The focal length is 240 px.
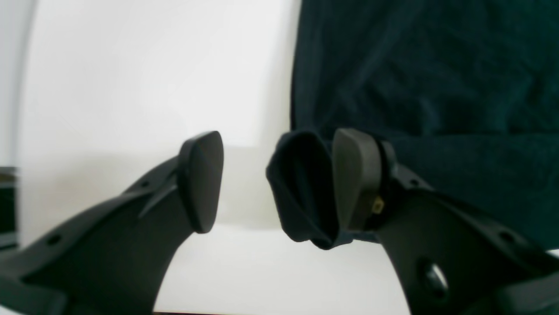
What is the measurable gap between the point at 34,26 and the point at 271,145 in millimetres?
329

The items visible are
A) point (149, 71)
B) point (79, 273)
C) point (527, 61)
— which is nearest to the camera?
point (79, 273)

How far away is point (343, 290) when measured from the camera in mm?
196

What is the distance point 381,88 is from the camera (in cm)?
17.5

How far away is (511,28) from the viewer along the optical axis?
17.9 cm

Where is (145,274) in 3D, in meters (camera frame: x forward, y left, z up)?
(0.070, 0.041, -0.034)

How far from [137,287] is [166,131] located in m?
0.20

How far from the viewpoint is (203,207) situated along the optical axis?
9.4cm

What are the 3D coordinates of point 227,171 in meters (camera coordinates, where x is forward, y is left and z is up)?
(0.222, 0.053, -0.011)

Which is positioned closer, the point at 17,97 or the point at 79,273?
the point at 79,273

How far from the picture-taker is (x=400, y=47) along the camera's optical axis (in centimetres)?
19.5

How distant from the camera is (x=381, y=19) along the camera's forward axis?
197 mm

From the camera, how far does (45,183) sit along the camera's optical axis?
25.9 centimetres

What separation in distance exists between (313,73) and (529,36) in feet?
0.55

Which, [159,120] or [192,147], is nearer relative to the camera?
[192,147]

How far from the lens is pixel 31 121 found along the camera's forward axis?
26.8 cm

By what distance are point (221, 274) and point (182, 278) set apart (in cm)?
4.1

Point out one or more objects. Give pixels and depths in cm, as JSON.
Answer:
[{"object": "T-shirt", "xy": [428, 79], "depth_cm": 17.8}]
